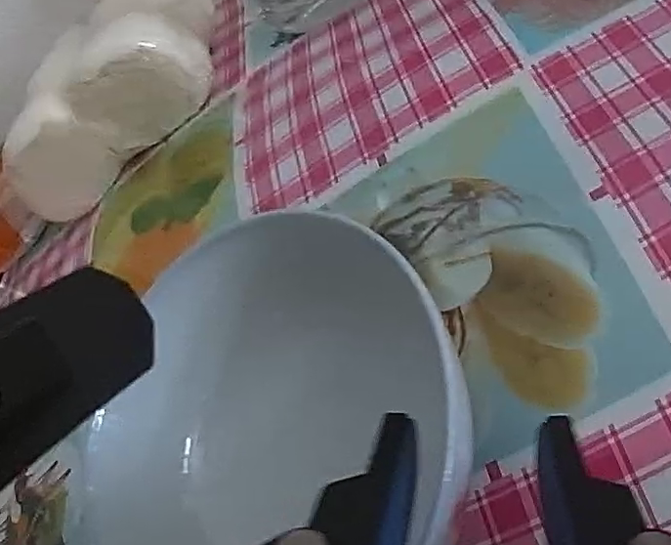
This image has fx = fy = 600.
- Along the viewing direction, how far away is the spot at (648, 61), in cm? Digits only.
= 16.9
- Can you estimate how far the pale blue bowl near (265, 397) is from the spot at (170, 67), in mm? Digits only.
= 210
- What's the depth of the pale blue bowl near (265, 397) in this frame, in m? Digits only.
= 0.165
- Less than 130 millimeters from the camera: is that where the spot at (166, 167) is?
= no
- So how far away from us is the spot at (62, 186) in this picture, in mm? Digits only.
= 340
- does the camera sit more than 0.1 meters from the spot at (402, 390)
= yes
